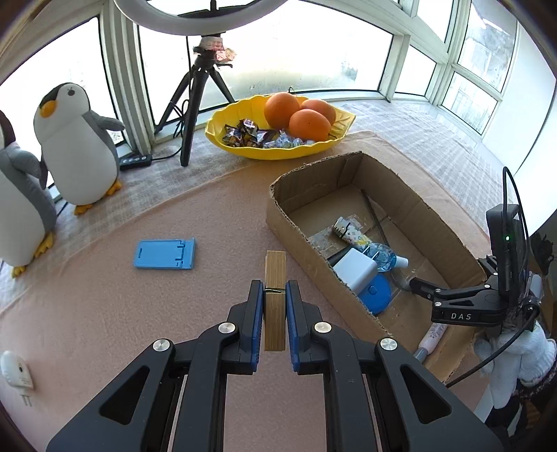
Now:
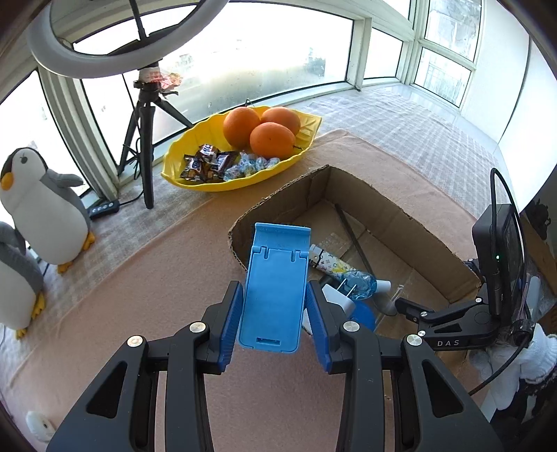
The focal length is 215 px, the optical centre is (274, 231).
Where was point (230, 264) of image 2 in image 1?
[260, 223]
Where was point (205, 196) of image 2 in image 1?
[242, 163]
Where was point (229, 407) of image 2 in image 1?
hidden
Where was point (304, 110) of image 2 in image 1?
[339, 108]
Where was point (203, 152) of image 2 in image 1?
[245, 124]
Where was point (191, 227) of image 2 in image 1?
[225, 187]
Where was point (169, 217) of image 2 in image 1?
[203, 176]
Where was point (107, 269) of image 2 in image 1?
[130, 214]
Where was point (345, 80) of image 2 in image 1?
[377, 90]
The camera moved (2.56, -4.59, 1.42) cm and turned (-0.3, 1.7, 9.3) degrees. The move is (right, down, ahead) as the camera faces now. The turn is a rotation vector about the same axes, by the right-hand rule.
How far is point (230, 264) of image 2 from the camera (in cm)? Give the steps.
In image 1: (260, 223)
Lens distortion: small
With the camera's turn undone = (260, 223) rotated by (0.3, -1.7, -9.3) degrees = (252, 225)
Disparity in y = 225 - 264 = -39 px
Pixels from centre = 225 - 231 = -6 px
Depth = (focal length * move down - pixels from centre * move ahead) / disparity = (215 * (-4.59) - (-6) * 1.42) / (-39) = (-986.85 - (-8.52)) / (-39) = -978.33 / (-39) = 25.1 cm
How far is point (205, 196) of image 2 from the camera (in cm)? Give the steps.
In image 1: (242, 163)
Lens distortion: small
With the camera's turn undone = (242, 163) rotated by (0.3, -1.7, -9.3) degrees = (225, 168)
Disparity in y = 168 - 196 = -28 px
Pixels from centre = 168 - 231 = -63 px
Depth = (focal length * move down - pixels from centre * move ahead) / disparity = (215 * (-4.59) - (-63) * 1.42) / (-28) = (-986.85 - (-89.46)) / (-28) = -897.39 / (-28) = 32.0 cm
